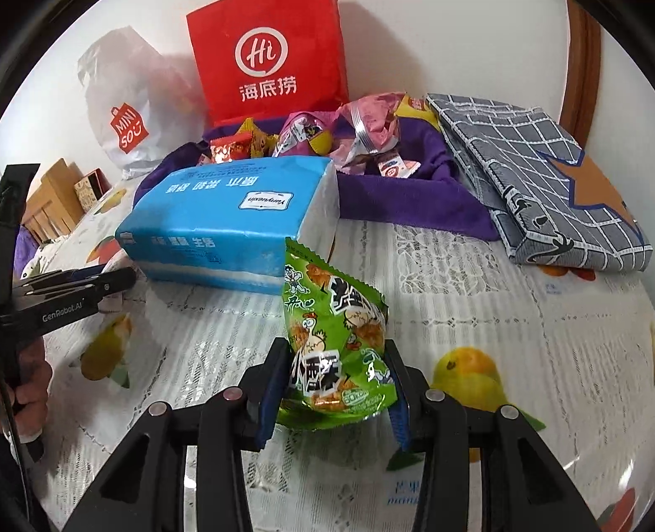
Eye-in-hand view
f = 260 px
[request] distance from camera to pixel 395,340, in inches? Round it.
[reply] 5in
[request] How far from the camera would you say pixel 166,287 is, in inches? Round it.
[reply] 7in
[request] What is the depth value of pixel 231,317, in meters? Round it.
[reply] 0.15m
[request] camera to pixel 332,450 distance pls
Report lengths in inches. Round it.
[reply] 4in
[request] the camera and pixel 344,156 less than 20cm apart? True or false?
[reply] false
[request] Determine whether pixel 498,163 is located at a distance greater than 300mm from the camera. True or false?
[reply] false
